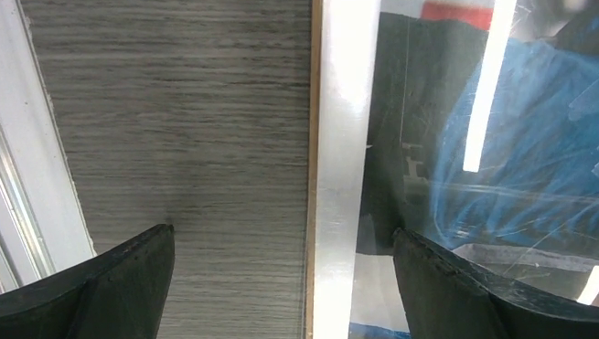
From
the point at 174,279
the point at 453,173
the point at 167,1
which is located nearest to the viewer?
the point at 167,1

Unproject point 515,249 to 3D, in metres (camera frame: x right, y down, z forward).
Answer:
(0.085, 0.032, 0.156)

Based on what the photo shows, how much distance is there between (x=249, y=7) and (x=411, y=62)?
5.0 cm

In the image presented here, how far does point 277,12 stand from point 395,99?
0.146ft

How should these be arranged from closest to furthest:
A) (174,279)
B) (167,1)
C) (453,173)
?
(167,1), (453,173), (174,279)

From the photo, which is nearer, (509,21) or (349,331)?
(509,21)

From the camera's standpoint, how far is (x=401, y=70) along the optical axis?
0.400 feet

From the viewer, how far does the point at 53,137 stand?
148 millimetres

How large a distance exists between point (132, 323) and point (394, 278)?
0.10 m

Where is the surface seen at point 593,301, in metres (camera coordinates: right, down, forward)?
(0.127, 0.057, 0.170)

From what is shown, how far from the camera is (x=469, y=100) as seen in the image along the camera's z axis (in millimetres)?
127

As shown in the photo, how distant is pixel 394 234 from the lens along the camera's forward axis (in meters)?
0.15

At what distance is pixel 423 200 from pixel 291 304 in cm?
7.3

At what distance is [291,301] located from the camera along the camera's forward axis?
17.0cm

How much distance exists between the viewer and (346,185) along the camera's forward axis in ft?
0.46

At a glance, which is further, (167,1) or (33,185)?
(33,185)

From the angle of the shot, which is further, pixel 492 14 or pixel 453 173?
pixel 453 173

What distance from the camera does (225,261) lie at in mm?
158

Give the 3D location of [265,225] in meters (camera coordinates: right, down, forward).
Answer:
(-0.013, 0.021, 0.150)

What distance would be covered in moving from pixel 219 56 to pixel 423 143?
0.07 metres

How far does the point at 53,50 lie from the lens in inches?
4.62

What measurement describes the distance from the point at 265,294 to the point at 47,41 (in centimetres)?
12.1

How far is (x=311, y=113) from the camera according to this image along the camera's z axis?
0.13m
